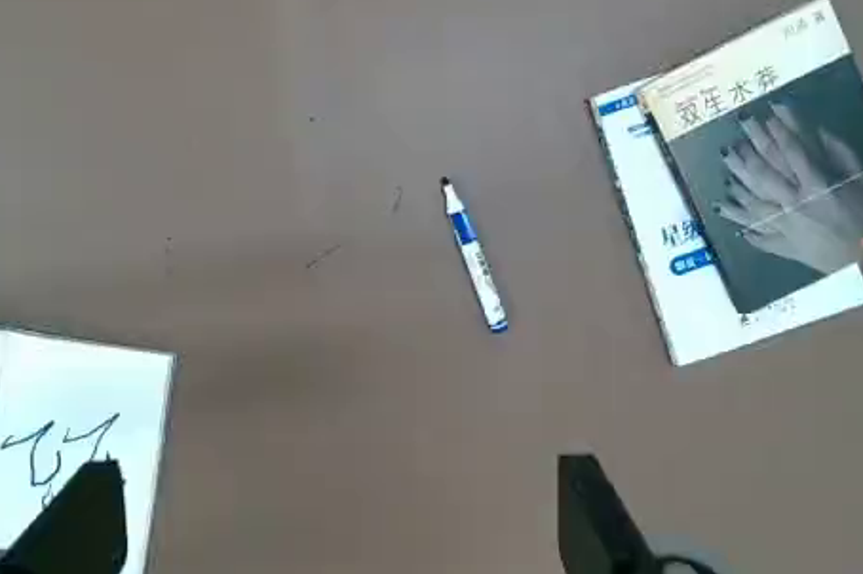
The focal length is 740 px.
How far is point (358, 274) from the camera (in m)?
0.620
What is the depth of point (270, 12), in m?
0.608
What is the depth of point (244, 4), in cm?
60.8
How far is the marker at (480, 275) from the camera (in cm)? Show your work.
Actual size: about 13.7 cm
Edge pixels: (444, 178), (501, 331)
Size in pixels = sqrt((501 - 444)^2 + (331 - 178)^2) = 163 px
Depth = focal length * actual size / size in pixels = 740 * 13.7 / 163 = 62.2 cm
